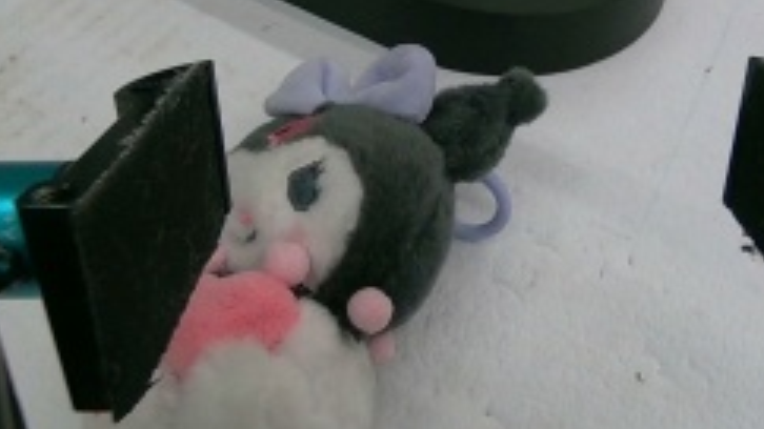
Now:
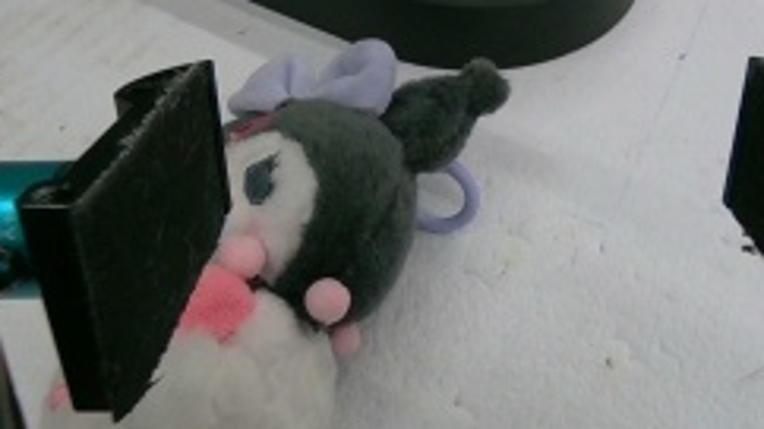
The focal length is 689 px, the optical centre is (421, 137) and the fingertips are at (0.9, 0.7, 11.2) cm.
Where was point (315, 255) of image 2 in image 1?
[358, 263]
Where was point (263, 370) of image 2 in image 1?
[310, 380]
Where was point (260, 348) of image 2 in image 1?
[306, 358]
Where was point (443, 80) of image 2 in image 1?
[482, 88]
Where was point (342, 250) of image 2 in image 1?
[385, 260]
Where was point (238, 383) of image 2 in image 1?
[288, 393]
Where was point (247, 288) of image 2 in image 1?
[292, 296]
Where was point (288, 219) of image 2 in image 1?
[333, 226]
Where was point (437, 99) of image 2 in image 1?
[477, 107]
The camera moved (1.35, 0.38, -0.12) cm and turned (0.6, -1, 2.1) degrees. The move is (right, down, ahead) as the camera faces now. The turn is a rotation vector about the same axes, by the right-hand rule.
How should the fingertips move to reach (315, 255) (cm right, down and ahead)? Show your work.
Same point in image 1: (358, 263)
Lens distortion: small
With the camera's turn undone = (358, 263) rotated by (-0.6, 1, -2.1) degrees = (375, 272)
Shift in x = 375 - 315 = 60 px
Pixels from centre = 375 - 421 = -46 px
Depth = (focal length * move right - pixels from centre * move ahead) / shift = (689 * 1.35 - (-46) * (-0.12)) / 60 = (930.15 - 5.52) / 60 = 924.63 / 60 = 15.4 cm
Right of the camera = (x - centre x) * depth / focal length = (315 - 421) * 15.4 / 689 = -2.4 cm
Down from the camera = (y - centre y) * depth / focal length = (255 - 137) * 15.4 / 689 = 2.6 cm
Offset = (right, down, depth) - fingertips = (-2.4, 2.6, 15.4) - (0.9, 0.7, 11.2) = (-3.3, 1.9, 4.2) cm
Is that point where the fingertips would close? no
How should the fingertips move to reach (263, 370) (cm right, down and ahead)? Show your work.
Same point in image 1: (310, 380)
Lens distortion: small
With the camera's turn undone = (310, 380) rotated by (-0.6, 1, -2.1) degrees = (331, 391)
Shift in x = 331 - 263 = 68 px
Pixels from centre = 331 - 421 = -90 px
Depth = (focal length * move right - pixels from centre * move ahead) / shift = (689 * 1.35 - (-90) * (-0.12)) / 68 = (930.15 - 10.8) / 68 = 919.35 / 68 = 13.5 cm
Right of the camera = (x - centre x) * depth / focal length = (263 - 421) * 13.5 / 689 = -3.1 cm
Down from the camera = (y - centre y) * depth / focal length = (370 - 137) * 13.5 / 689 = 4.6 cm
Offset = (right, down, depth) - fingertips = (-3.1, 4.6, 13.5) - (0.9, 0.7, 11.2) = (-4.0, 3.9, 2.3) cm
Is that point where the fingertips would close? no
